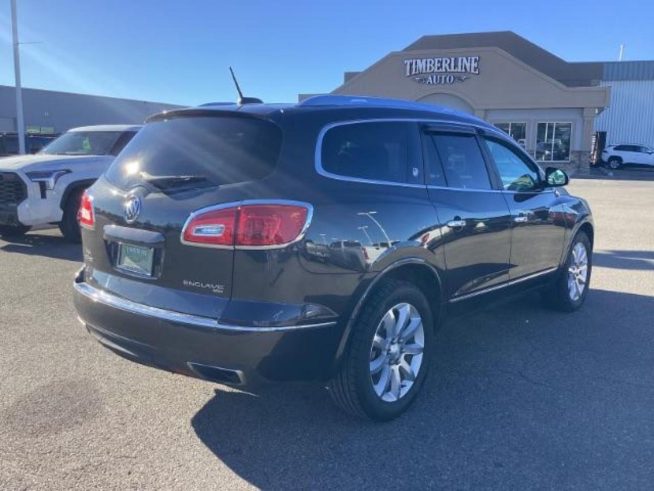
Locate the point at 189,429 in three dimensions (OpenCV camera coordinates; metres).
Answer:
(-0.82, 1.10, 3.52)

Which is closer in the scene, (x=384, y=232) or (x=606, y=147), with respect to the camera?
(x=384, y=232)

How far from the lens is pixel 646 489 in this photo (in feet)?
9.64

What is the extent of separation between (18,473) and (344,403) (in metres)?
1.76

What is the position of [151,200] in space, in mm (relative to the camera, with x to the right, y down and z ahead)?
(-974, -247, 3260)

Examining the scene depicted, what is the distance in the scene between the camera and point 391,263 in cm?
345

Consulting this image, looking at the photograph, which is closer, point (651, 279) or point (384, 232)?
point (384, 232)

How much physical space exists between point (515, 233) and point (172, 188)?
2.85 m

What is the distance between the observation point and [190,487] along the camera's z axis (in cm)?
294

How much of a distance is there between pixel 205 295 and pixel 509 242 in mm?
2684

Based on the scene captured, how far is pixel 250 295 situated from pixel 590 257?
461 cm

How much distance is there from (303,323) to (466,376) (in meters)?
1.82

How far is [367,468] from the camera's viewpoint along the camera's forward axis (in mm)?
3119

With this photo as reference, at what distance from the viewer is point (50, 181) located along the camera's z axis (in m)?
8.76

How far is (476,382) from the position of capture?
423 cm

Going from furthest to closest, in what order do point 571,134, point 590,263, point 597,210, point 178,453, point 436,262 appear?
1. point 571,134
2. point 597,210
3. point 590,263
4. point 436,262
5. point 178,453

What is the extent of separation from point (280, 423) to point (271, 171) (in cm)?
156

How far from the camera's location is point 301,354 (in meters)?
3.07

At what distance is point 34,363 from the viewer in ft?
14.5

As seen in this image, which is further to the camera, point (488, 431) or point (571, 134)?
point (571, 134)

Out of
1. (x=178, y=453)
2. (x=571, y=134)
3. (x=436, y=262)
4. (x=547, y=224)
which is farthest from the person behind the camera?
(x=571, y=134)

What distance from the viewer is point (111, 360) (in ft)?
14.8

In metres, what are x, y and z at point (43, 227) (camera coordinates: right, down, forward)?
(-5.38, -0.33, 11.19)
